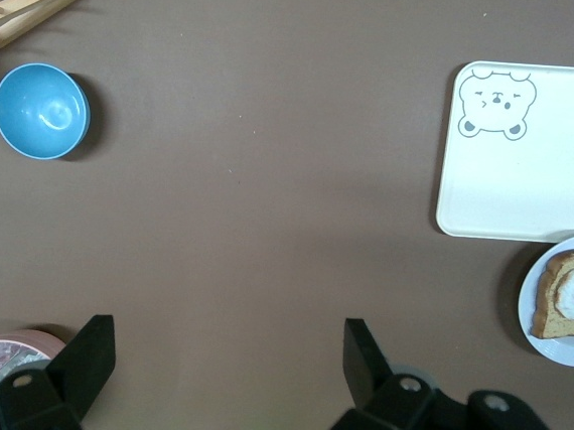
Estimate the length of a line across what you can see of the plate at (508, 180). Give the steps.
Physical span ≈ 26.9 cm
Edge pixels: (504, 239), (515, 64)
Apparent span = √((515 − 504)² + (239 − 64)²) = 175 px
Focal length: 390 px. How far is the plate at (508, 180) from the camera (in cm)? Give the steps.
Distance from the camera = focal length × physical span ÷ apparent span = 390 × 26.9 ÷ 175 = 59.9 cm
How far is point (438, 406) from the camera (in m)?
0.10
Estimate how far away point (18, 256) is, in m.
0.64
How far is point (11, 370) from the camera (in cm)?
62.5
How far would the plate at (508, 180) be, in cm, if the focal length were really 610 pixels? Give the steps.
Distance from the camera = focal length × physical span ÷ apparent span = 610 × 26.9 ÷ 175 = 93.8 cm
